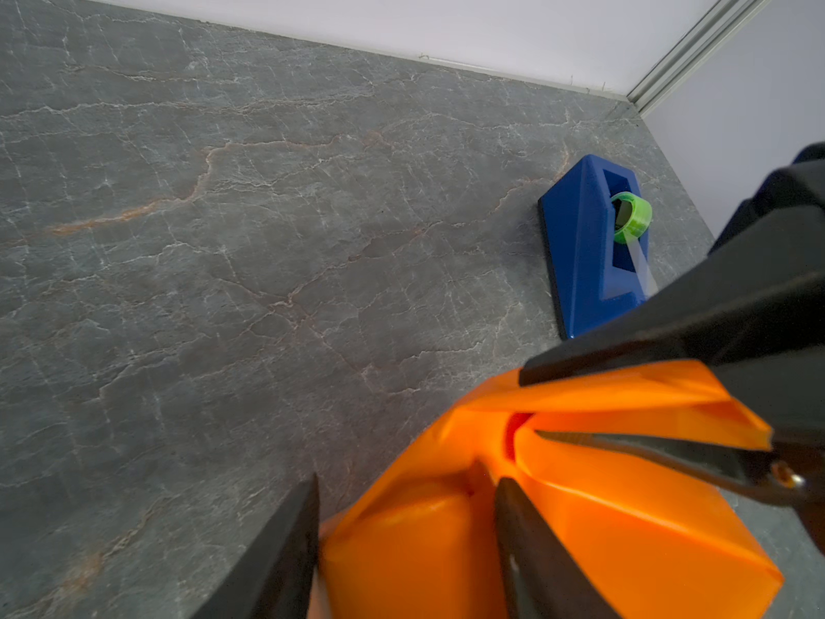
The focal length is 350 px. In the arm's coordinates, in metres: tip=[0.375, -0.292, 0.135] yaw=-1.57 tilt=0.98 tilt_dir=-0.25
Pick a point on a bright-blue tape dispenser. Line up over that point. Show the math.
Bright-blue tape dispenser: pixel (588, 241)
Where the gripper would land: (395, 506)
Offset right in the picture: about 0.202 m
Offset up in the picture: about 0.181 m
Picture right, in the arm's axes = (cos(yaw), sin(yaw)) = (cos(-1.57), sin(-1.57)) = (0.001, -1.000)
Picture up, in the arm's axes = (-sin(yaw), cos(yaw)) = (1.000, 0.001)
Move = offset right * picture right + offset up * picture up = 0.202 * (0.001, -1.000) + 0.181 * (1.000, 0.001) = (0.181, -0.202) m
Goal = tip + move = (0.375, -0.292) + (0.181, -0.202) = (0.556, -0.494) m
Length of the move = sqrt(0.181^2 + (-0.202)^2) = 0.271 m
Already lined up (within 0.02 m)? 0.271 >= 0.02, so no
